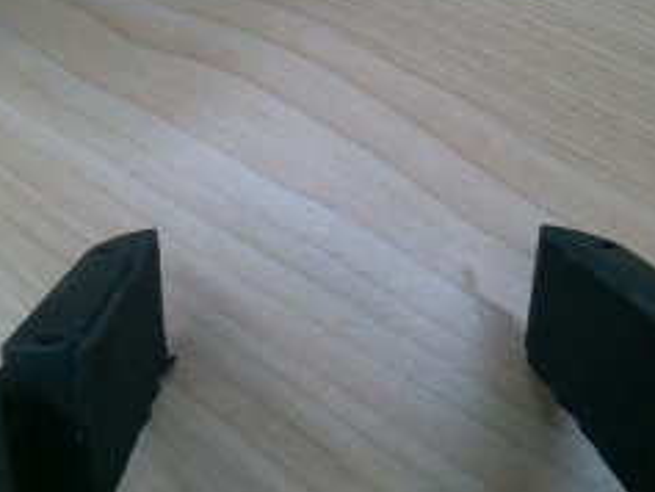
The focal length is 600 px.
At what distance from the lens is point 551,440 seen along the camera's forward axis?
3.99 inches

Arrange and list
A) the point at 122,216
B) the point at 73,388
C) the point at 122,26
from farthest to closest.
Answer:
the point at 122,26 > the point at 122,216 > the point at 73,388

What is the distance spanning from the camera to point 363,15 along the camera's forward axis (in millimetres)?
148

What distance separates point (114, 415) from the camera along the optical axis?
0.068m

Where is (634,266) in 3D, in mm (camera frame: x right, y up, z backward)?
(38, -3, -77)

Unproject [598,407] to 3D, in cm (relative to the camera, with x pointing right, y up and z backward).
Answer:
(3.3, -2.0, -7.7)

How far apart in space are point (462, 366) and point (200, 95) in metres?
0.080

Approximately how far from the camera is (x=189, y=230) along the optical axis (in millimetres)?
117

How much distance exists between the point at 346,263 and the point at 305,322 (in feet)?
0.046

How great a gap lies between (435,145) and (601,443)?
0.232 feet

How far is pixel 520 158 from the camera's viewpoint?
0.129 metres

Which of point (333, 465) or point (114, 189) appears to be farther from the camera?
point (114, 189)

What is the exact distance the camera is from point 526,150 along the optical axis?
13.0cm

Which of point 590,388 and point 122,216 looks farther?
point 122,216

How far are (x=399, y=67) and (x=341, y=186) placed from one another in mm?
37

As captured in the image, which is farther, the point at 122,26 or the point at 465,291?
the point at 122,26

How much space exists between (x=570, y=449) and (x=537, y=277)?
3.2 centimetres

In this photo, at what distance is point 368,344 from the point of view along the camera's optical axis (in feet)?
0.353

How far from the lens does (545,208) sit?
123mm

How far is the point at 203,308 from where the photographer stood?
0.359ft

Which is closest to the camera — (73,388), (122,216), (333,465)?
(73,388)

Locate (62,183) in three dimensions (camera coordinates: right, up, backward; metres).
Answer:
(-0.055, 0.013, -0.121)

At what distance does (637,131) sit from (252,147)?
0.275 ft
